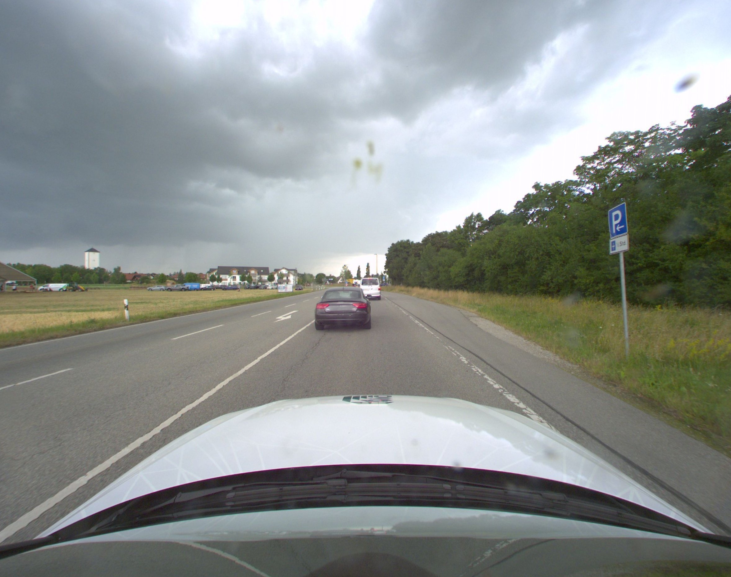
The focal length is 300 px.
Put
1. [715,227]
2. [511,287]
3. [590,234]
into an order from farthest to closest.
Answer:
[511,287] → [590,234] → [715,227]

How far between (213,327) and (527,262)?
19.7 m

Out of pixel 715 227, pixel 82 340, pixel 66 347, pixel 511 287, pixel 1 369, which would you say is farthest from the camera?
pixel 511 287

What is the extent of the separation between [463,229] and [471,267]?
18.2 meters

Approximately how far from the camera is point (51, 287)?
7319 centimetres

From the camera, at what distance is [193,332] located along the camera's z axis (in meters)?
10.0

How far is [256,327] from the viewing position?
10.8 meters

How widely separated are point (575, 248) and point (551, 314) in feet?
23.6

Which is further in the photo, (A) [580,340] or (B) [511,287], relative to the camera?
(B) [511,287]

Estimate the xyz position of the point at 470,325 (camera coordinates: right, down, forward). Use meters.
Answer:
(3.66, 1.28, 10.60)

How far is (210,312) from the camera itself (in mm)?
17591

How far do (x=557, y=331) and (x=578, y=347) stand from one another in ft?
8.72

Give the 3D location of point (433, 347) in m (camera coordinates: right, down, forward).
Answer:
(1.58, 1.35, 7.10)

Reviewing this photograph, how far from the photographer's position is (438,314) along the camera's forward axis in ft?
46.9

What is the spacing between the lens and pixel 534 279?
2204 cm

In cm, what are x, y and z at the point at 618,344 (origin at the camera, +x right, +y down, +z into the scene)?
(552, 121, 666)

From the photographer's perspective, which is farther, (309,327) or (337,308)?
(309,327)

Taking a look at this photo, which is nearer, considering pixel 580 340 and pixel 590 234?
pixel 580 340

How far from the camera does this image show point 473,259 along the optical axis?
95.3 feet

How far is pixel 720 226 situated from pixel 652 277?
313 cm

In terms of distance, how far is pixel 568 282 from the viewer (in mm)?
18077

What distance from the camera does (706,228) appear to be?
10832 millimetres

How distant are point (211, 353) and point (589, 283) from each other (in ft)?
62.4
